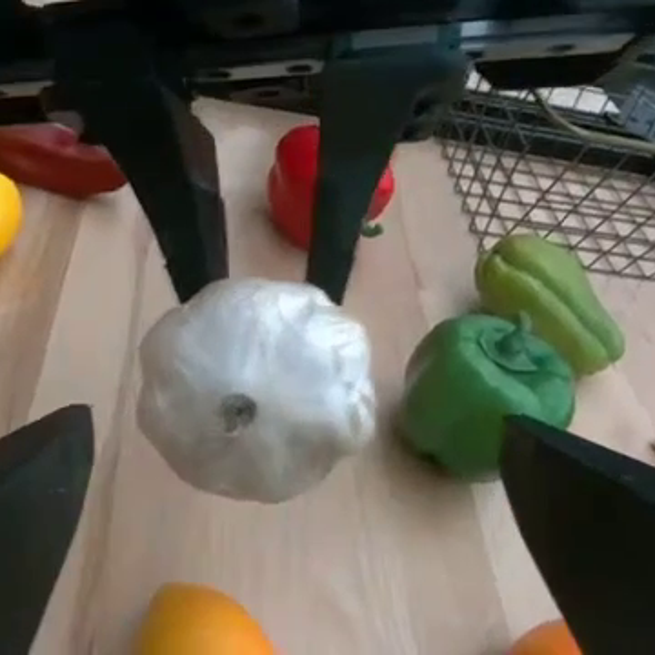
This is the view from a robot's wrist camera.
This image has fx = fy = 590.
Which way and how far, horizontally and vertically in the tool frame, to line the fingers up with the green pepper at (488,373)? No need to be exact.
4 in to the right, then 2 in down

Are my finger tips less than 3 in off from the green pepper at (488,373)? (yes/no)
No

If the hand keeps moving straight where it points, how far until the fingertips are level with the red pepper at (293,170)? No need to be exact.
About 12 in

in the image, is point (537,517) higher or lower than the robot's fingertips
Lower

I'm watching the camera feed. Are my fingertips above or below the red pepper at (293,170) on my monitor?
Below

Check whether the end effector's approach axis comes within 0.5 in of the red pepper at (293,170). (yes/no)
No

